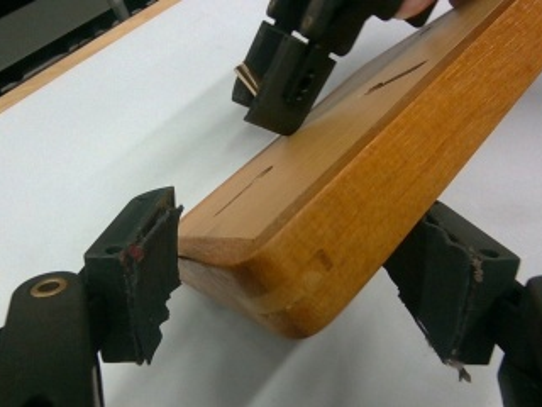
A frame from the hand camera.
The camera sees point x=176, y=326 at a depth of 15.5 cm.
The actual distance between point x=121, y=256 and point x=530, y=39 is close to 10.6 cm.
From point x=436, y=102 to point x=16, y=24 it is 180.2 cm.
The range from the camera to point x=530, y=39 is 9.2 cm.
